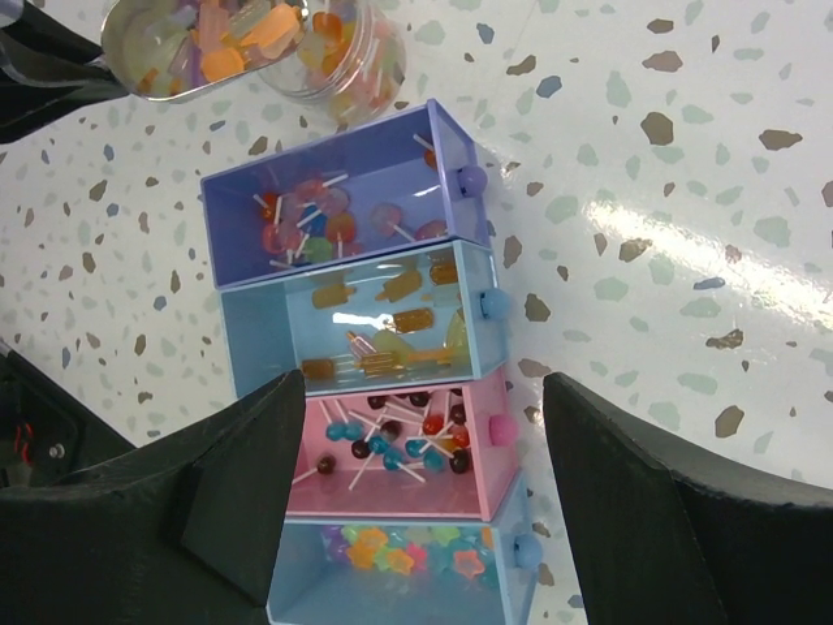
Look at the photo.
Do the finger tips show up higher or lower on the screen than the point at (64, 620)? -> higher
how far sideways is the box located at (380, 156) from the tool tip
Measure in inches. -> 1.1in to the left
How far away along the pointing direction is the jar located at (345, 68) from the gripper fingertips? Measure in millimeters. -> 235mm
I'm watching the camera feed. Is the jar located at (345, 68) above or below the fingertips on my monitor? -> above
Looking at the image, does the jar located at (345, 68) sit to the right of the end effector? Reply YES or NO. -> NO
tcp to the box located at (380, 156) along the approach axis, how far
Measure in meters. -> 0.215m
